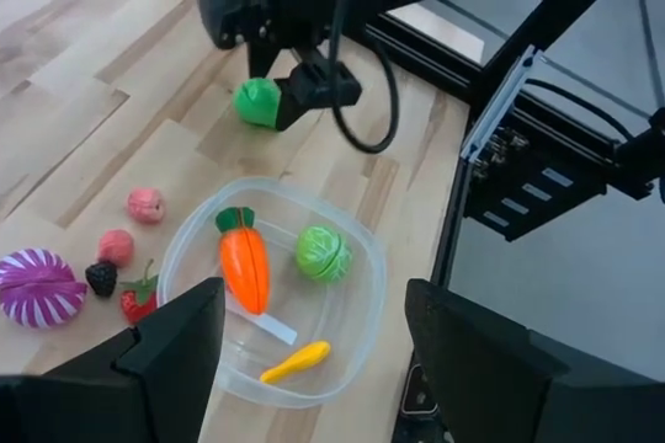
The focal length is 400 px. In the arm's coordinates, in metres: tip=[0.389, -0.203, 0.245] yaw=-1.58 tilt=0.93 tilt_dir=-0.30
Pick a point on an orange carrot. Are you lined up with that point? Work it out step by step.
Orange carrot: pixel (243, 245)
Spot straight below the gripper: (184, 398)
Offset right in the image ≈ 0.026 m
Offset up in the image ≈ 0.110 m
Image right, in the arm's axes = (cos(yaw), sin(yaw)) = (cos(-1.58), sin(-1.58)) = (-0.009, -1.000)
Image up, in the arm's axes = (-sin(yaw), cos(yaw)) = (1.000, -0.009)
Move = offset right * image right + offset up * image up = 0.026 * (-0.009, -1.000) + 0.110 * (1.000, -0.009) = (0.110, -0.027) m
Target = tip + move = (0.389, -0.203) + (0.110, -0.027) = (0.499, -0.230) m
Length of the move = sqrt(0.110^2 + (-0.027)^2) = 0.113 m
Lined up (within 0.02 m)? 0.113 >= 0.02, so no
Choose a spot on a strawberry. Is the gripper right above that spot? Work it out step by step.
Strawberry: pixel (138, 297)
Spot straight below the gripper: (184, 398)
Offset right in the image ≈ -0.046 m
Offset up in the image ≈ 0.064 m
Image right, in the arm's axes = (cos(yaw), sin(yaw)) = (cos(-1.58), sin(-1.58)) = (-0.009, -1.000)
Image up, in the arm's axes = (-sin(yaw), cos(yaw)) = (1.000, -0.009)
Move = offset right * image right + offset up * image up = -0.046 * (-0.009, -1.000) + 0.064 * (1.000, -0.009) = (0.064, 0.045) m
Target = tip + move = (0.389, -0.203) + (0.064, 0.045) = (0.453, -0.158) m
Length of the move = sqrt(0.064^2 + 0.045^2) = 0.078 m
Lined up (within 0.02 m)? 0.078 >= 0.02, so no
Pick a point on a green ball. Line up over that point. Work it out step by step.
Green ball: pixel (322, 246)
Spot straight below the gripper: (184, 398)
Offset right in the image ≈ 0.093 m
Offset up in the image ≈ 0.118 m
Image right, in the arm's axes = (cos(yaw), sin(yaw)) = (cos(-1.58), sin(-1.58)) = (-0.009, -1.000)
Image up, in the arm's axes = (-sin(yaw), cos(yaw)) = (1.000, -0.009)
Move = offset right * image right + offset up * image up = 0.093 * (-0.009, -1.000) + 0.118 * (1.000, -0.009) = (0.117, -0.094) m
Target = tip + move = (0.389, -0.203) + (0.117, -0.094) = (0.506, -0.297) m
Length of the move = sqrt(0.117^2 + (-0.094)^2) = 0.150 m
Lined up before moving (within 0.02 m)? 0.150 >= 0.02, so no
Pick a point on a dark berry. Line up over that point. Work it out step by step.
Dark berry: pixel (100, 272)
Spot straight below the gripper: (184, 398)
Offset right in the image ≈ -0.077 m
Offset up in the image ≈ 0.083 m
Image right, in the arm's axes = (cos(yaw), sin(yaw)) = (cos(-1.58), sin(-1.58)) = (-0.009, -1.000)
Image up, in the arm's axes = (-sin(yaw), cos(yaw)) = (1.000, -0.009)
Move = offset right * image right + offset up * image up = -0.077 * (-0.009, -1.000) + 0.083 * (1.000, -0.009) = (0.084, 0.076) m
Target = tip + move = (0.389, -0.203) + (0.084, 0.076) = (0.473, -0.127) m
Length of the move = sqrt(0.084^2 + 0.076^2) = 0.113 m
Lined up before moving (within 0.02 m)? 0.113 >= 0.02, so no
